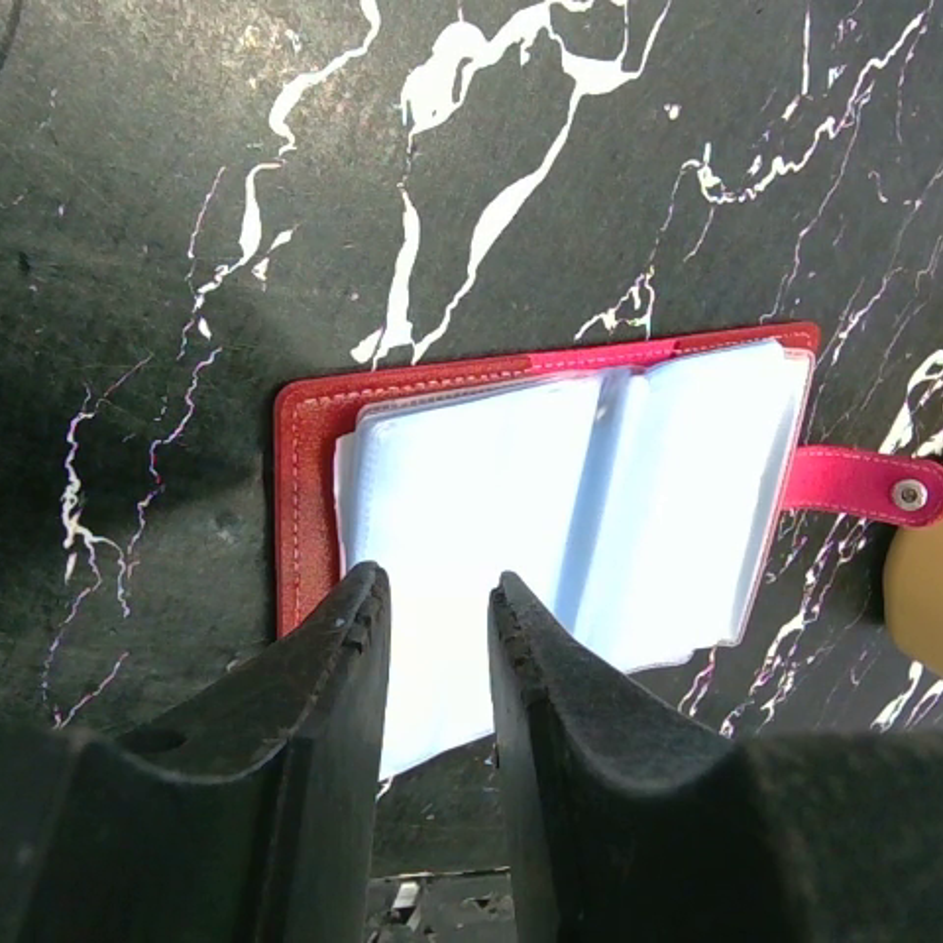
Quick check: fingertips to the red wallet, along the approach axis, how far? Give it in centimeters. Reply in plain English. 8.2 cm more.
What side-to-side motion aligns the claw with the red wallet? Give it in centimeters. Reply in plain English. For the red wallet: 12.7 cm right.
